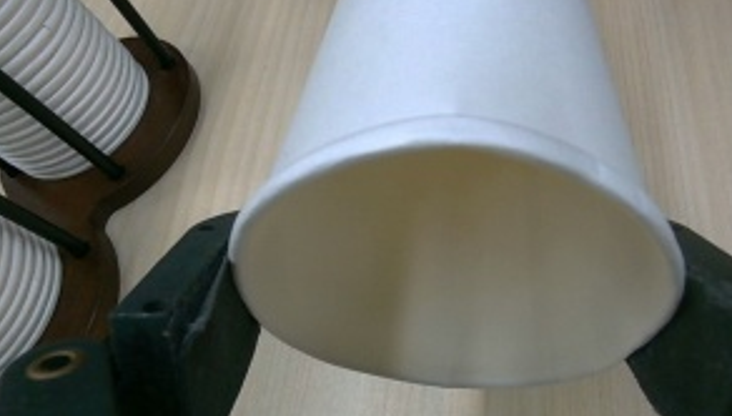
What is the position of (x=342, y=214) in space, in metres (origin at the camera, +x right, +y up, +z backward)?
(-0.003, -0.001, -0.064)

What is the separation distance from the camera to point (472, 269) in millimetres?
68

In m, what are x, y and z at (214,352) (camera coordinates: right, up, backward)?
(-0.020, -0.019, -0.073)

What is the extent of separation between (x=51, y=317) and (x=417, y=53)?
8.19 inches

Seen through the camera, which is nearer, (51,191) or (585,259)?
(585,259)

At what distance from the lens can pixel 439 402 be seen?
0.170m

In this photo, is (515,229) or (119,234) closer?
(515,229)

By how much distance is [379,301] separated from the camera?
2.98 inches

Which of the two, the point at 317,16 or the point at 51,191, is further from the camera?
the point at 317,16

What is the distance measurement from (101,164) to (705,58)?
0.246 meters

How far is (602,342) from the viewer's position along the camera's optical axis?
0.247 feet

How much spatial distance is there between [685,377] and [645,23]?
0.191 m

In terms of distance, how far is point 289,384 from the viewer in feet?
0.612

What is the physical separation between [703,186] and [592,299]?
0.139 m

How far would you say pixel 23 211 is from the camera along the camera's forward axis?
0.663 ft

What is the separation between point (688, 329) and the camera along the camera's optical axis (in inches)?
2.76

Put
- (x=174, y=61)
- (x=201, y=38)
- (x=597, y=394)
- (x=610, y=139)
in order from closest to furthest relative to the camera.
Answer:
(x=610, y=139) → (x=597, y=394) → (x=174, y=61) → (x=201, y=38)

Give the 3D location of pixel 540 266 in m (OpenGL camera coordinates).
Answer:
(0.022, -0.007, -0.066)

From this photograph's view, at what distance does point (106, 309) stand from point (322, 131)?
0.190 metres

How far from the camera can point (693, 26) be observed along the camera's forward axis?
210 millimetres

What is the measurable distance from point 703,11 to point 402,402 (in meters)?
0.193

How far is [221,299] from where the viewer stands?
0.246ft

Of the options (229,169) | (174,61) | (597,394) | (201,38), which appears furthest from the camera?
(201,38)
